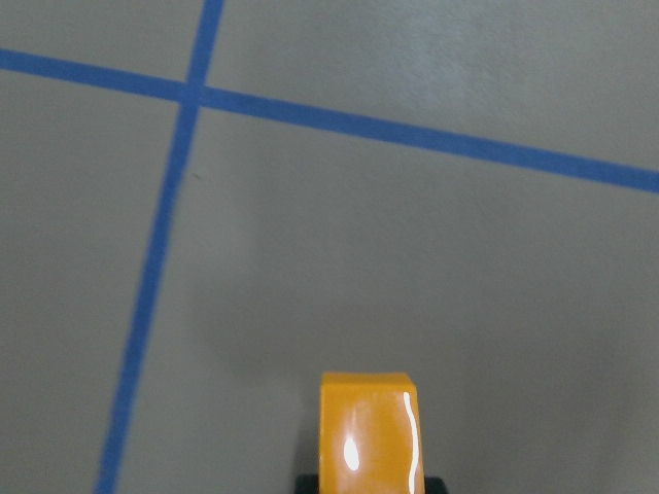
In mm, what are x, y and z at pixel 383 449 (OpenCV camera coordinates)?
(16, 62, 145)

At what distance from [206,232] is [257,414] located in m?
0.086

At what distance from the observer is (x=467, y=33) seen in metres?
0.226

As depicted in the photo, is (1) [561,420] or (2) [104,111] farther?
(2) [104,111]

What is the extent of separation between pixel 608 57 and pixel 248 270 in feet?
0.641

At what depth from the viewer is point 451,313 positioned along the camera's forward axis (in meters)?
0.214

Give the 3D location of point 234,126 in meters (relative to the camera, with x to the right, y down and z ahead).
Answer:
(-0.046, -0.057, 0.226)

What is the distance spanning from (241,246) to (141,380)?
76 millimetres

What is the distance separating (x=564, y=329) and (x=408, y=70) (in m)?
0.139

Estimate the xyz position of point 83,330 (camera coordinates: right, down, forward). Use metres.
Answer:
(-0.114, 0.039, 0.220)

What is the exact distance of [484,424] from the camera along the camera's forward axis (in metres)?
0.210

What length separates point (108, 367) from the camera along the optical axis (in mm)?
218

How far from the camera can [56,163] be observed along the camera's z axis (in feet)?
0.746

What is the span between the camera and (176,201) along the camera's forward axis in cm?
22.4

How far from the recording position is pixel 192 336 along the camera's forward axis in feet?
0.714

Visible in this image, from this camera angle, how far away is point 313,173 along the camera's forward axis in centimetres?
22.2

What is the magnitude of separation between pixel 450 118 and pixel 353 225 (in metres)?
0.068

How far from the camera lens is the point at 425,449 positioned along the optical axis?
0.687 feet

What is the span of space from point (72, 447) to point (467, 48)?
0.851 feet
